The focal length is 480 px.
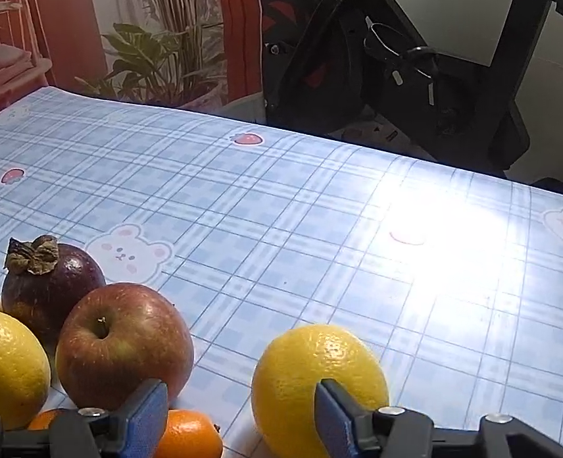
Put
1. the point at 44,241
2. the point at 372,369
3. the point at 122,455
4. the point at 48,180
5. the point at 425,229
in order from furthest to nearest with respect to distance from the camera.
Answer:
the point at 48,180 → the point at 425,229 → the point at 44,241 → the point at 372,369 → the point at 122,455

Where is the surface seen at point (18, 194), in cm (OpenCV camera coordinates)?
(-23.1, -3.4, 38.9)

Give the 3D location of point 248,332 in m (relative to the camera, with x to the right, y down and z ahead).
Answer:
(-0.017, 0.056, 0.262)

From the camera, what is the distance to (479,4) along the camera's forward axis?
1.064 metres

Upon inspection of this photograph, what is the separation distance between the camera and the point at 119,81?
97.8cm

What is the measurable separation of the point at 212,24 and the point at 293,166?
78.6 centimetres

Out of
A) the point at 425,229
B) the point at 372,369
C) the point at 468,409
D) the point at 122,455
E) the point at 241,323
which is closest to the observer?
the point at 122,455

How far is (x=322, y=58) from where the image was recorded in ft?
3.777

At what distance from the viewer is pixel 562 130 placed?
104.4 cm

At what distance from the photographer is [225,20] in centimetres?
105.5

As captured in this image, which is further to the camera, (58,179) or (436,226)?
(58,179)

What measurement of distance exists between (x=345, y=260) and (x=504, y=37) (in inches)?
26.84

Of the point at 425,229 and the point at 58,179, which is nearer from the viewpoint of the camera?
the point at 425,229

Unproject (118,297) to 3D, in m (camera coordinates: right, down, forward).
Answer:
(-0.071, 0.030, 0.206)

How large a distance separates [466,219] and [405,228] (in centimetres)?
4.8

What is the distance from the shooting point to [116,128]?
47.5 cm

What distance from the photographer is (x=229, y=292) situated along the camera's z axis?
0.287 m

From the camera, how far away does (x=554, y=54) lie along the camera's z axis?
97.8cm

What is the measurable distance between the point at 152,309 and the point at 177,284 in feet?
0.298

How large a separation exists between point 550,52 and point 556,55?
0.050 ft

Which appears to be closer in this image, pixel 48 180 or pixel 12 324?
pixel 12 324

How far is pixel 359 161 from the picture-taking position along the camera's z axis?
40.0cm

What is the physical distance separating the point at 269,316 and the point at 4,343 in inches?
5.57
